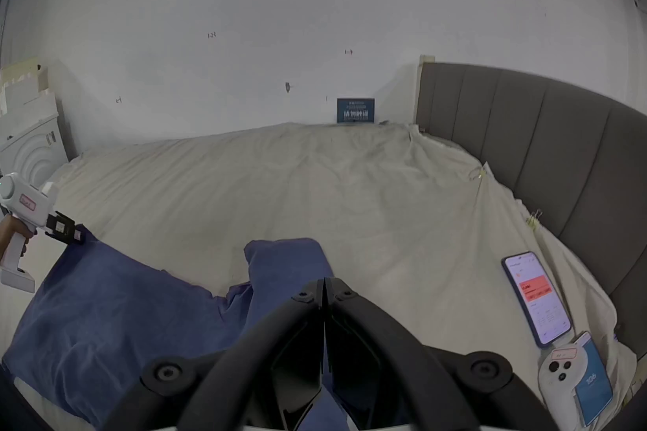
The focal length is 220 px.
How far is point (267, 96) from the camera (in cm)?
93.5
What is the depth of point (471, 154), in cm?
55.2
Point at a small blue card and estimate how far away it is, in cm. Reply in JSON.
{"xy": [352, 110], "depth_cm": 100.1}
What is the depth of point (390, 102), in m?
0.994
